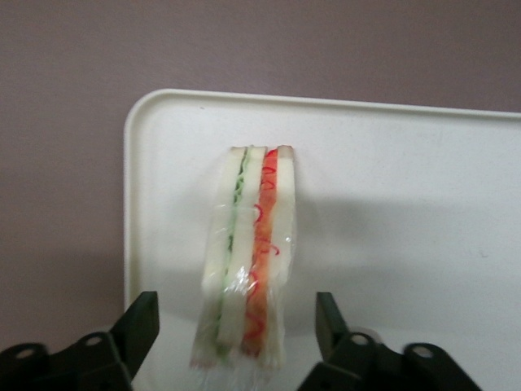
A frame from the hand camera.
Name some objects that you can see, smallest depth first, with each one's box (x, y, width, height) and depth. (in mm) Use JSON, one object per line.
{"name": "plastic wrapped sandwich", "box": [190, 146, 106, 245], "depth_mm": 156}
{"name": "white tray", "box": [125, 90, 396, 301], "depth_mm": 243}

